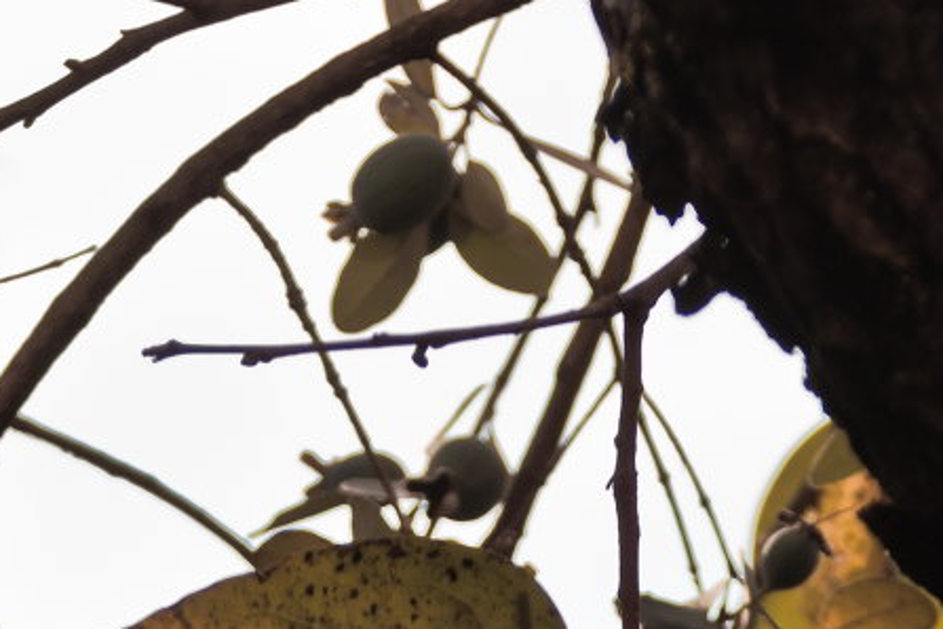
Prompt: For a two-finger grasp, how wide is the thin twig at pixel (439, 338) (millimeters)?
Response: approx. 3mm

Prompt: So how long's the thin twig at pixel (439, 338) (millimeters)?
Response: approx. 99mm

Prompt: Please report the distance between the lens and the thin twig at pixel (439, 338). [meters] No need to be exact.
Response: approx. 0.55m

